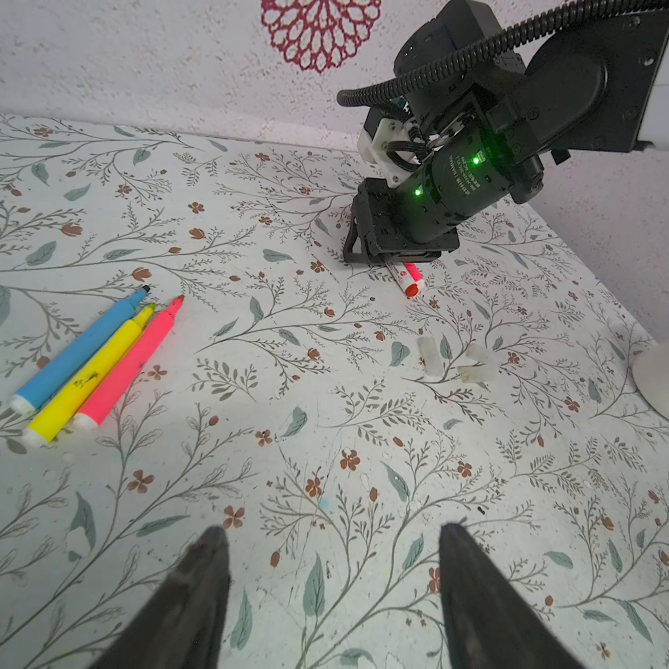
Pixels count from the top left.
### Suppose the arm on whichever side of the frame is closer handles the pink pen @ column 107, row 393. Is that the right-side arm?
No

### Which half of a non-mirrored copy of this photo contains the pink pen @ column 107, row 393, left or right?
Left

